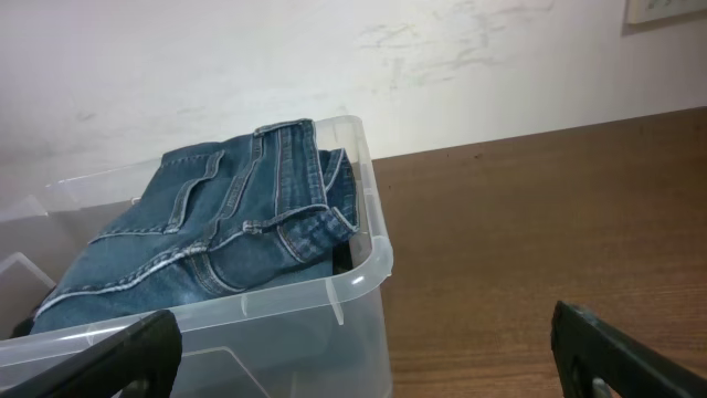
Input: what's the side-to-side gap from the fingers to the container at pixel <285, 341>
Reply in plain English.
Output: Something like 4.1 centimetres to the left.
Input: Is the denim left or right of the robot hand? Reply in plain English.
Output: Confirmed: left.
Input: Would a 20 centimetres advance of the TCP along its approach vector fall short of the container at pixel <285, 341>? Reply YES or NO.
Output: NO
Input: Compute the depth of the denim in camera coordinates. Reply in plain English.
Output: 25.4 centimetres, roughly.
